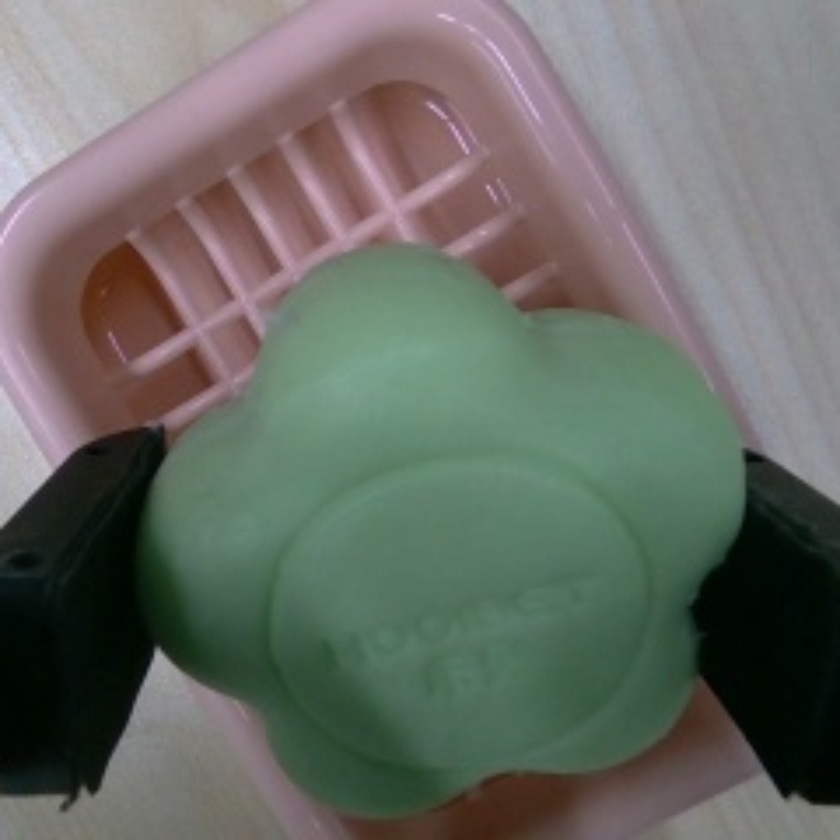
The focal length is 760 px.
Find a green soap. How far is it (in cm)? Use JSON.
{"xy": [442, 519], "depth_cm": 6.8}
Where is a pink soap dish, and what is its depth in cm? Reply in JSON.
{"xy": [383, 127], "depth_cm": 11.4}
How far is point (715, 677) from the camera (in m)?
0.084
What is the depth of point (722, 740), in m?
0.109
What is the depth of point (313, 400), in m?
0.068
